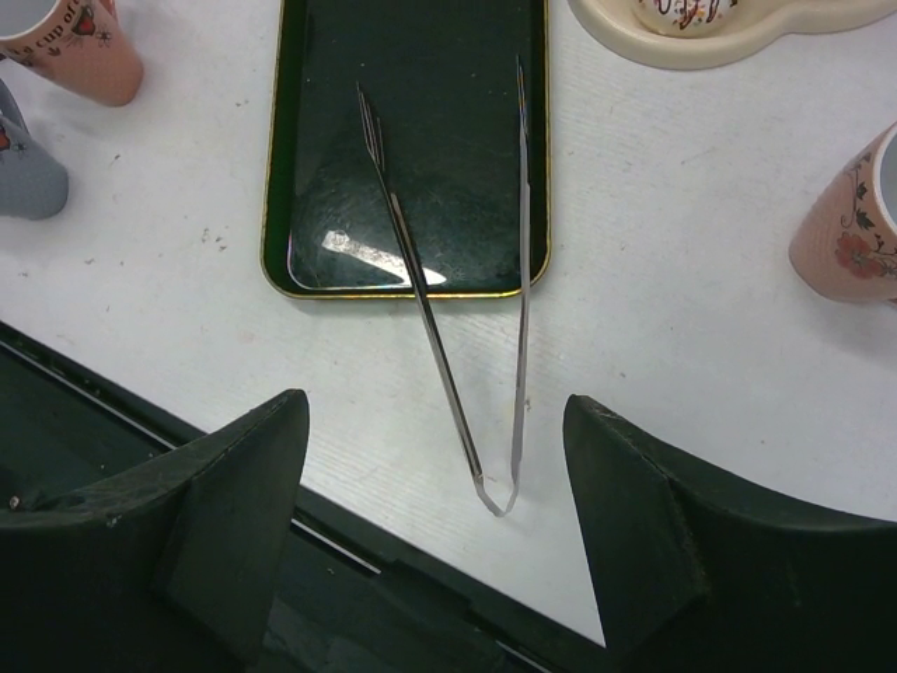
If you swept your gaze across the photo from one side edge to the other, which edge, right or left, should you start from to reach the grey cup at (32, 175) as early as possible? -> left
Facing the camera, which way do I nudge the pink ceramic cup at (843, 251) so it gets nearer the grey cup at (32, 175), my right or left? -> right
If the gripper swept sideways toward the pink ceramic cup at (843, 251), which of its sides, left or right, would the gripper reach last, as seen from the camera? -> right
